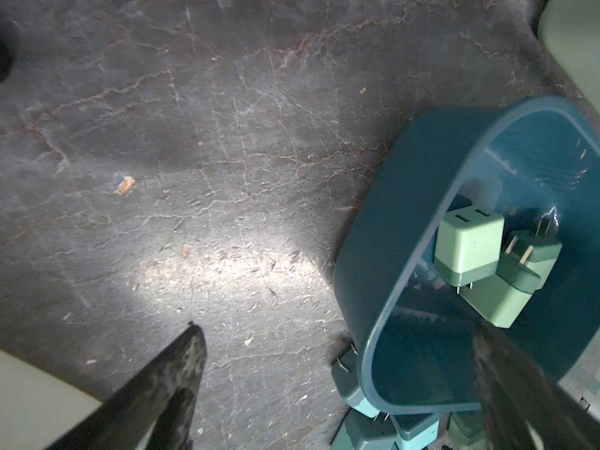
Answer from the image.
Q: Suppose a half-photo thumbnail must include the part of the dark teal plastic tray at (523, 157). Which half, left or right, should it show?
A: Right.
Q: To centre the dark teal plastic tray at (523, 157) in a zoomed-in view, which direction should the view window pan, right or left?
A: Right.
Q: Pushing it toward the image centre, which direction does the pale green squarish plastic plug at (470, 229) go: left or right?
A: Left.
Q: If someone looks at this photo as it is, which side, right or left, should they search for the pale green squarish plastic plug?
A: Right.
